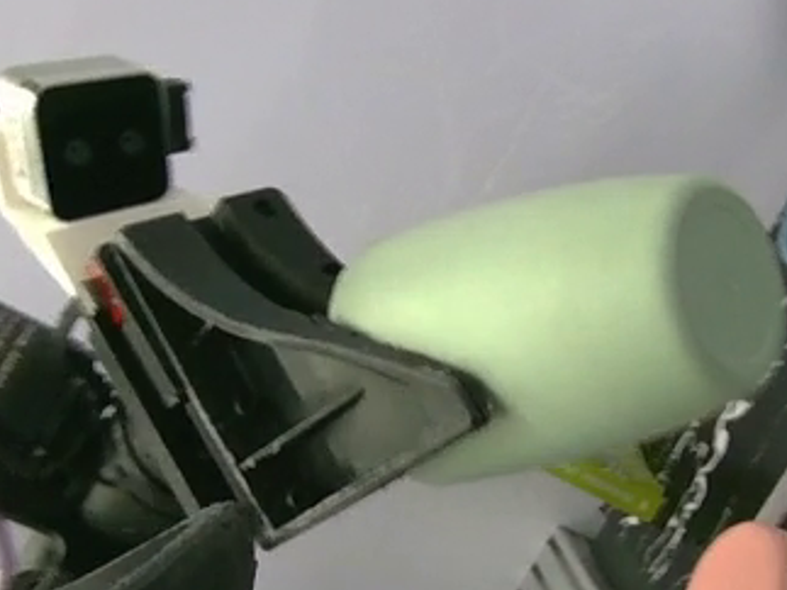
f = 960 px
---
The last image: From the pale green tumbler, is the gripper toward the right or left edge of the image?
Left

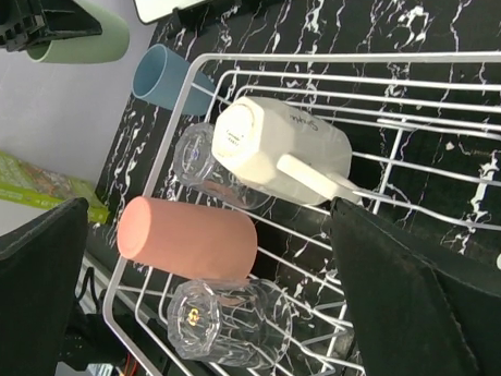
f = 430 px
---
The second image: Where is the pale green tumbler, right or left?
Left

